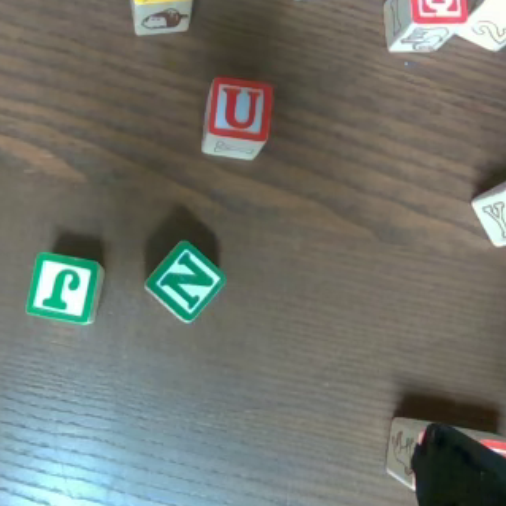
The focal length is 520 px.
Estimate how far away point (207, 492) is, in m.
0.269
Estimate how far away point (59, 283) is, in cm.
24.2
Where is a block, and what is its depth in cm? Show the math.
Location: (184, 284)
Endpoints: (165, 305), (206, 259)
Apparent span = √((206 − 165)² + (305 − 259)²) = 62 px
Real span ≈ 2.9 cm
Distance = focal length × real span ÷ apparent span = 520 × 2.9 ÷ 62 = 24.3 cm
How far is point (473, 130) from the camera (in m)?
0.293
